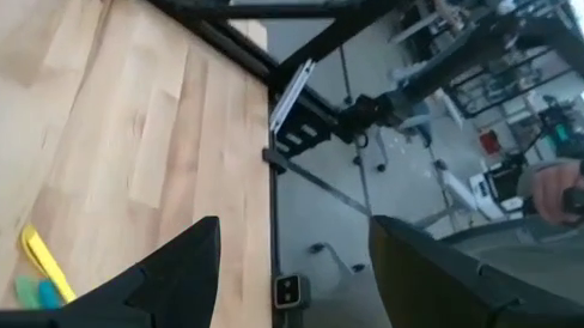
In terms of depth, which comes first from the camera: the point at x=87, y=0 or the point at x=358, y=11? point at x=87, y=0
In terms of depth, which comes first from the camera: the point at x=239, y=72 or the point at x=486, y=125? point at x=239, y=72
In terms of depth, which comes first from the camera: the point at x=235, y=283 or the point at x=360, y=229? point at x=235, y=283
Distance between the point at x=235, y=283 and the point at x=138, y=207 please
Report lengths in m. 0.169
